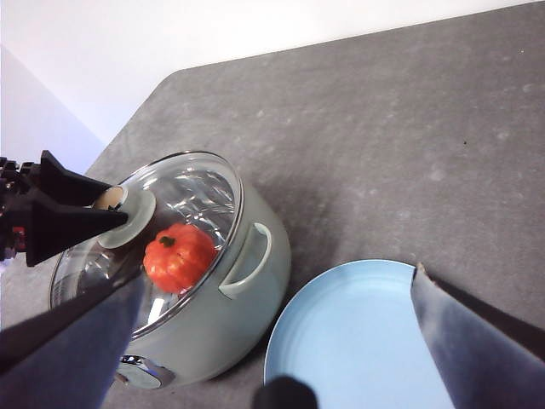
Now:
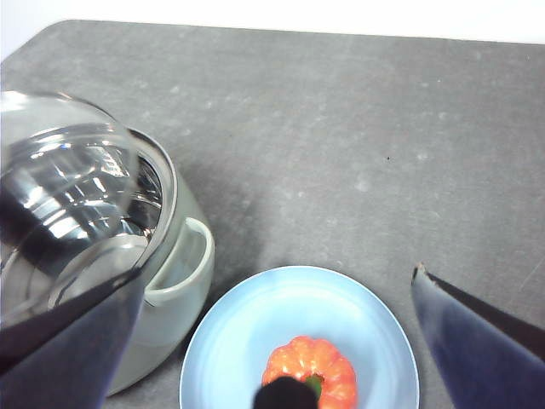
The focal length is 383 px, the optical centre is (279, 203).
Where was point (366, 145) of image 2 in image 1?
[440, 133]
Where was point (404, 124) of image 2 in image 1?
[482, 105]
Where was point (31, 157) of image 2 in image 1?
[143, 187]
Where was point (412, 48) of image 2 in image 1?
[491, 23]
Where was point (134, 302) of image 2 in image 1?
on the gripper
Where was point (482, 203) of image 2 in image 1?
out of view
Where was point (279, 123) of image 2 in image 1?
[352, 127]
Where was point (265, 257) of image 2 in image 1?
[339, 255]
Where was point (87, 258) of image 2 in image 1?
hidden
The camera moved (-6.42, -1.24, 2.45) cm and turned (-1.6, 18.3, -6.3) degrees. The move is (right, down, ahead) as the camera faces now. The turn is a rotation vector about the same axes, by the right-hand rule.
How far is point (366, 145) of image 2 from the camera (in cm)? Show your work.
Match in image 1: (440, 133)
Lens distortion: small
Corrected for the turn = (440, 133) rotated by (1.6, -18.3, 6.3) degrees = (316, 138)
Disparity in x = 316 - 366 = -50 px
Pixels from centre = 316 - 279 = 37 px
Depth = (focal length × move right - pixels from centre × move ahead) / disparity = (383 × (-6.42) - 37 × 2.45) / (-50) = (-2458.86 - 90.65) / (-50) = -2549.51 / (-50) = 51.0 cm
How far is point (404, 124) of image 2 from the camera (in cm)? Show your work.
Match in image 1: (482, 105)
Lens distortion: small
Corrected for the turn = (482, 105) rotated by (1.6, -18.3, 6.3) degrees = (354, 119)
Disparity in x = 354 - 404 = -50 px
Pixels from centre = 354 - 279 = 75 px
Depth = (focal length × move right - pixels from centre × move ahead) / disparity = (383 × (-6.42) - 75 × 2.45) / (-50) = (-2458.86 - 183.75) / (-50) = -2642.61 / (-50) = 52.9 cm
